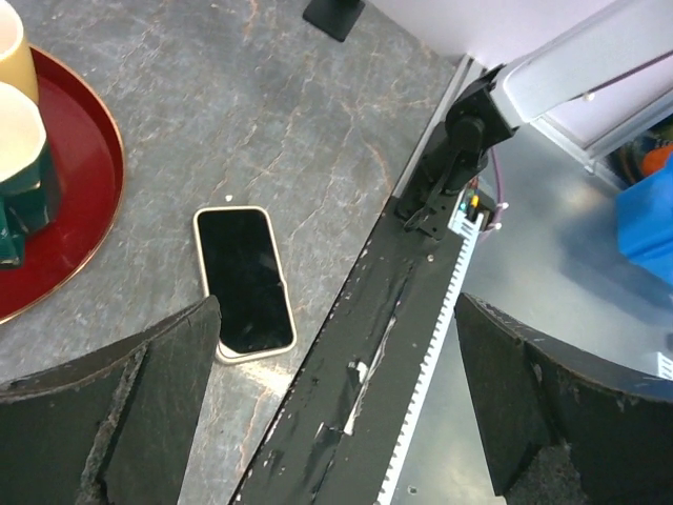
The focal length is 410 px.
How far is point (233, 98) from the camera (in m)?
0.482
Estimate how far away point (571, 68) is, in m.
0.371
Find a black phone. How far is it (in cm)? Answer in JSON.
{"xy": [239, 262], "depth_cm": 39.2}
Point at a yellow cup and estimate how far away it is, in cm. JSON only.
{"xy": [17, 68], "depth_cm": 30.0}
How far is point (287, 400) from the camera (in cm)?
37.0
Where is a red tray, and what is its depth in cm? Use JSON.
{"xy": [82, 134], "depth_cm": 38.8}
